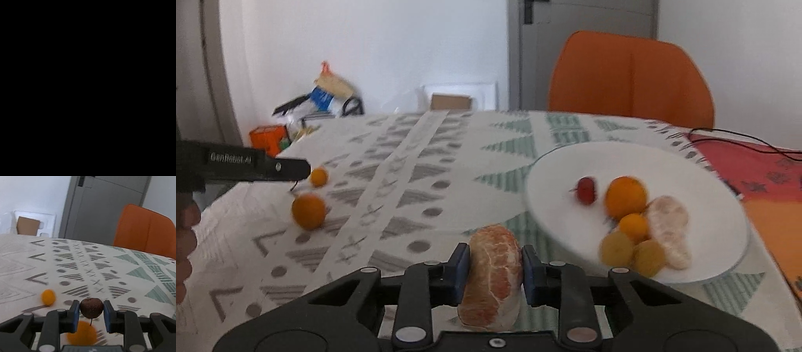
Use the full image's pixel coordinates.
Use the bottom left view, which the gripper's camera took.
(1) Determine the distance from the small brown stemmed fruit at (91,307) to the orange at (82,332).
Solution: Approx. 0.057 m.
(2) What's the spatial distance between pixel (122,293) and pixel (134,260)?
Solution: Approx. 0.188 m.
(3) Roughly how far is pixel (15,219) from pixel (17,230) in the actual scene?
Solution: Approx. 0.129 m.
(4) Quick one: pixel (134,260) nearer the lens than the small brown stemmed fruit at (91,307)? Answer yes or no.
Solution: No.
